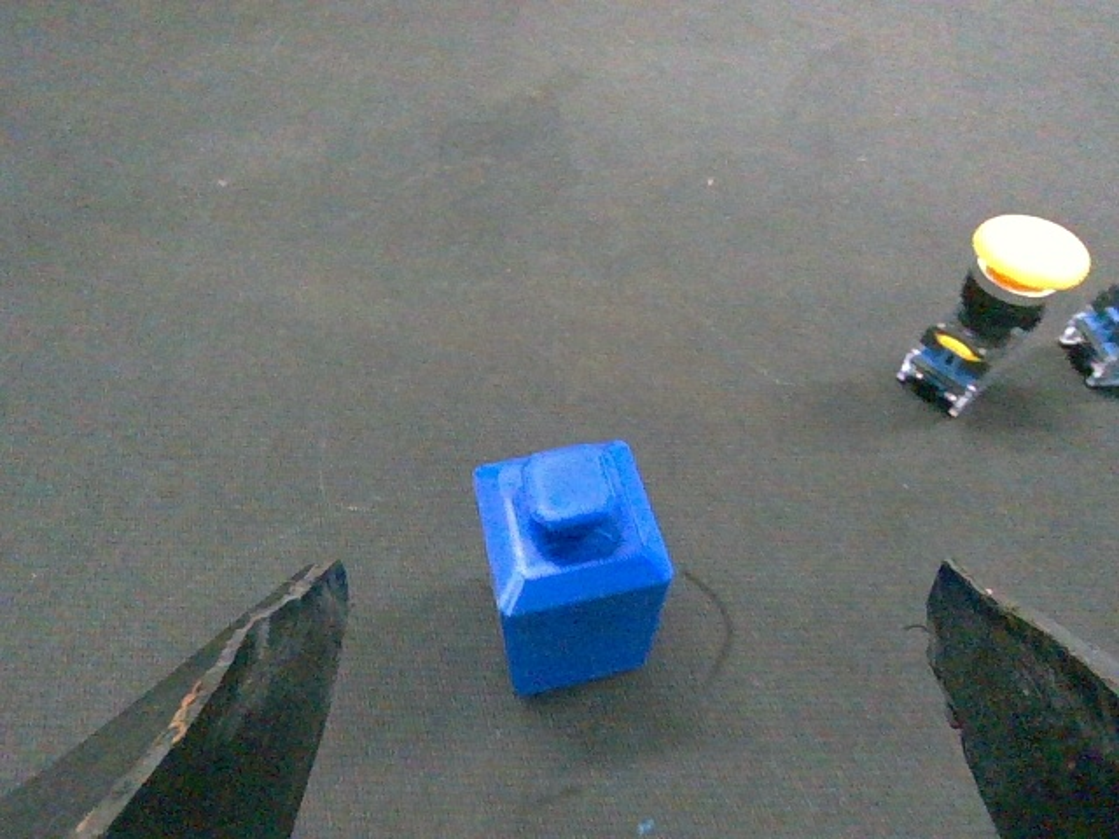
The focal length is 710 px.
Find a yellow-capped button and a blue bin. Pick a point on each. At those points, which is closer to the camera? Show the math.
Yellow-capped button: at (1027, 254), depth ≈ 25.5 cm
Blue bin: at (581, 567), depth ≈ 17.6 cm
Depths: 17.6 < 25.5
Closer to the camera: blue bin
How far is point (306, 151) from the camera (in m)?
0.44
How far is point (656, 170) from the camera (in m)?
0.43
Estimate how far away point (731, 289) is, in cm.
35.9
